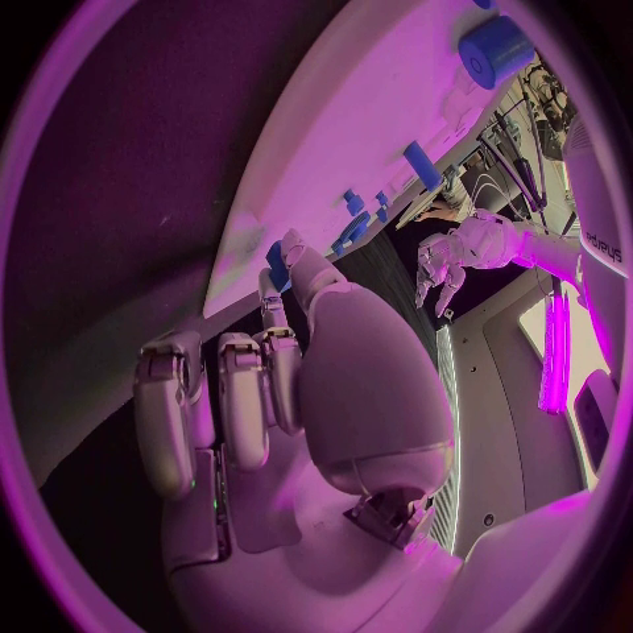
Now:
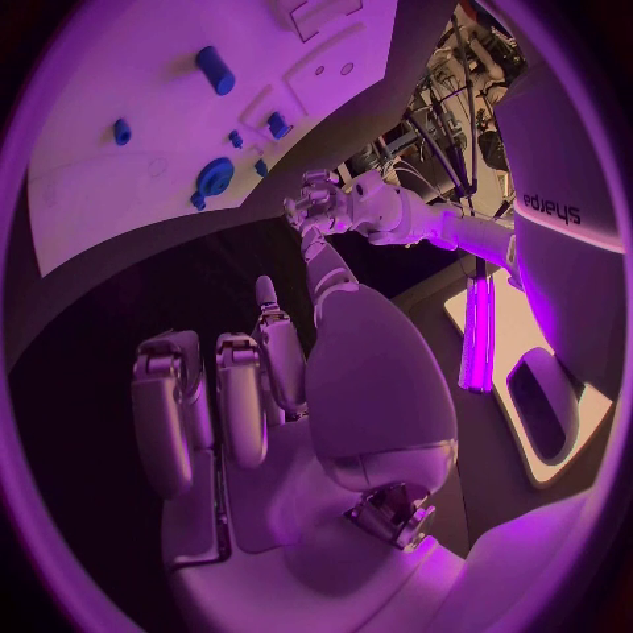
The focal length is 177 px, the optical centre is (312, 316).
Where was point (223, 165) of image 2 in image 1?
[366, 217]
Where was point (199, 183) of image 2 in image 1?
[345, 233]
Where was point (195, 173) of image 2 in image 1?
[345, 225]
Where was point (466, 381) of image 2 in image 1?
[545, 402]
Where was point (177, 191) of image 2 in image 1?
[328, 240]
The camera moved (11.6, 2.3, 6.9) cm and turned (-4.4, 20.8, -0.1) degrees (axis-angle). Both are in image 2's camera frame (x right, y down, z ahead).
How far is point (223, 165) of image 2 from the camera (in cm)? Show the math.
In image 1: (366, 217)
Lens distortion: too large to triangulate
Estimated depth ≈ 19.8 cm
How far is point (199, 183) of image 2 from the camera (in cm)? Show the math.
In image 1: (345, 233)
Lens distortion: too large to triangulate
Estimated depth ≈ 19.5 cm
